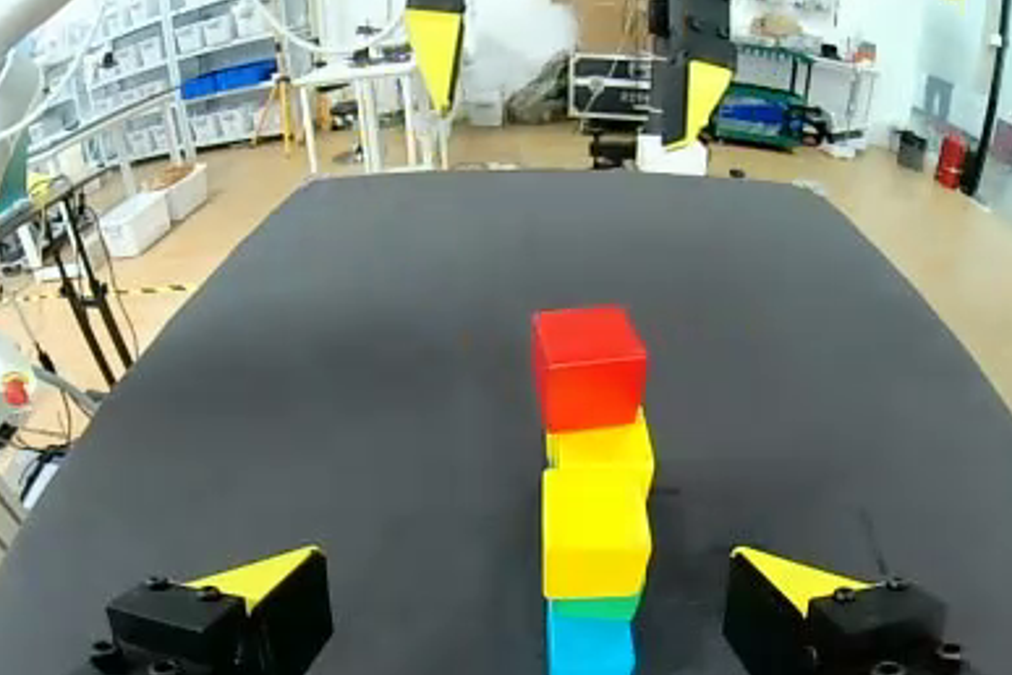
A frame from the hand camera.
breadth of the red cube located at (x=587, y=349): 1.3 inches
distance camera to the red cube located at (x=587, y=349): 6.7 inches
